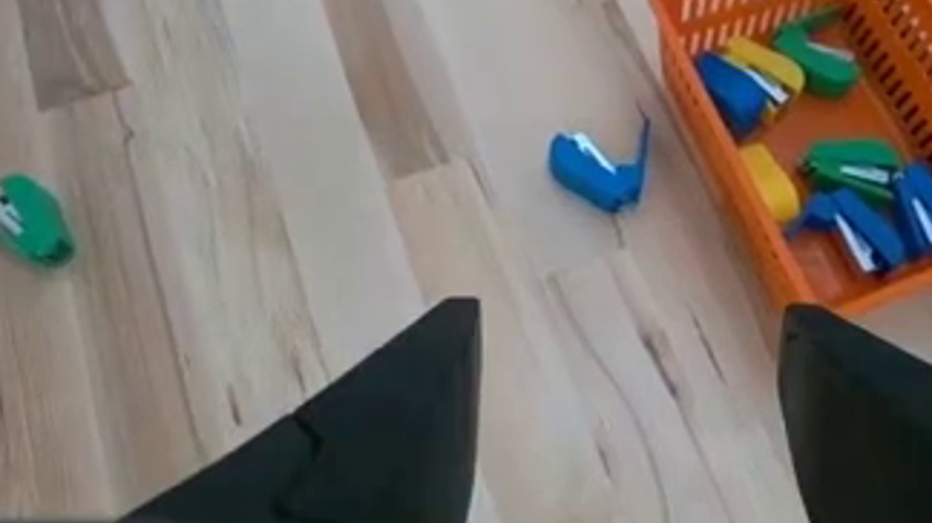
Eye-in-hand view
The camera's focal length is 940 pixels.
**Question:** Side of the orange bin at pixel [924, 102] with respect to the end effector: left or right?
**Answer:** right

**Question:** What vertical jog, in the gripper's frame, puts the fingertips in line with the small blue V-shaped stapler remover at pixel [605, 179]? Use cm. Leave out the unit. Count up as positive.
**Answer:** -8.1

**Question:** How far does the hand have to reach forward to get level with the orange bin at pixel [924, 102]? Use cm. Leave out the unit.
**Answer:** 29.0

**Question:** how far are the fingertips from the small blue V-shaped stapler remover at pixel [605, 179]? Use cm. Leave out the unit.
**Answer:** 27.9

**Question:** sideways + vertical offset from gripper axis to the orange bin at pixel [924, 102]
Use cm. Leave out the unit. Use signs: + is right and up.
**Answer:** 15.1, -5.3

